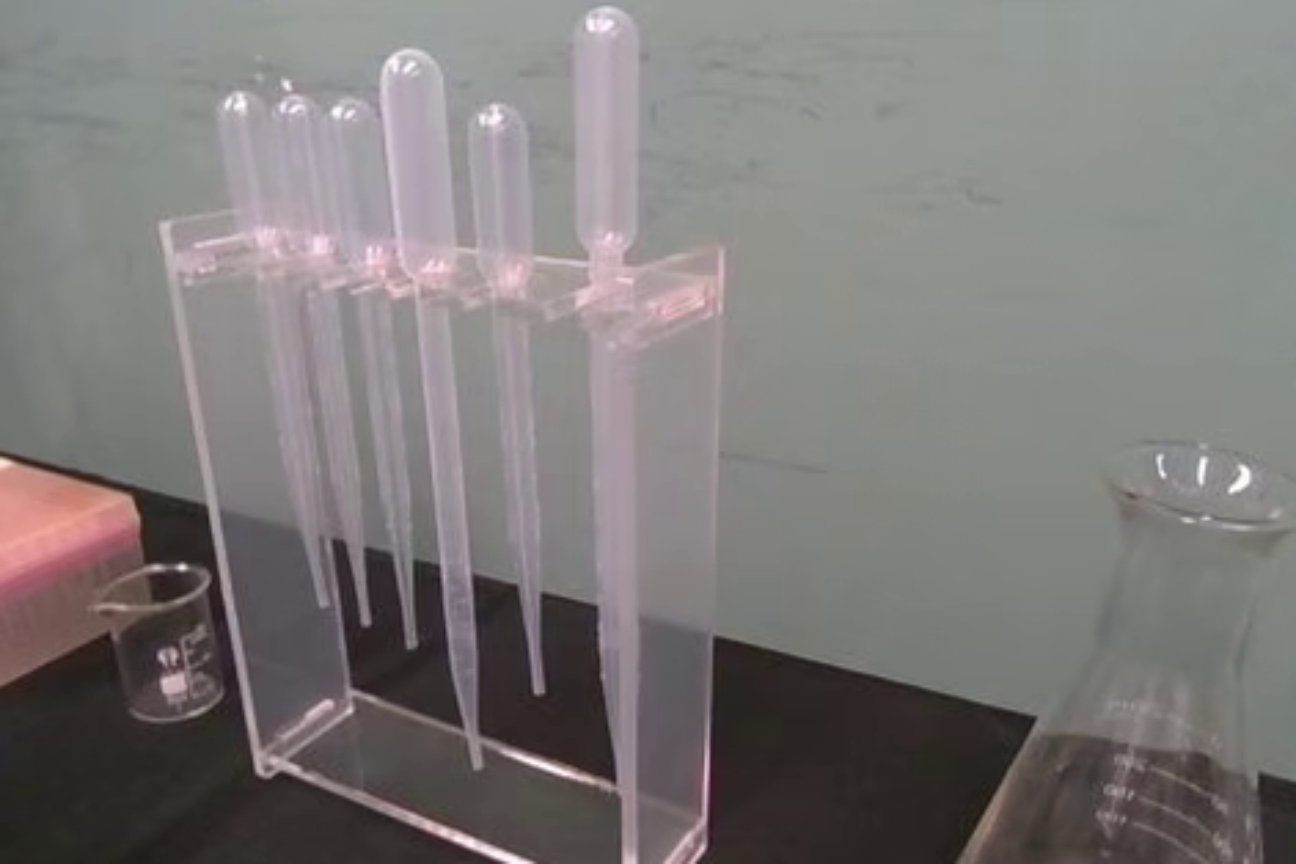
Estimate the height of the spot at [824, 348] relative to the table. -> 4.3 cm
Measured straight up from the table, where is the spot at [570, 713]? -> 0.0 cm
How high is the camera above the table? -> 24.5 cm
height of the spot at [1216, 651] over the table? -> 11.3 cm
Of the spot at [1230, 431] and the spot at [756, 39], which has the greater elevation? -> The spot at [756, 39]
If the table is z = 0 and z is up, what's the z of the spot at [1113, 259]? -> 11.5 cm
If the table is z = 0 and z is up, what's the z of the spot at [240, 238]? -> 18.2 cm
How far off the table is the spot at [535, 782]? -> 0.0 cm
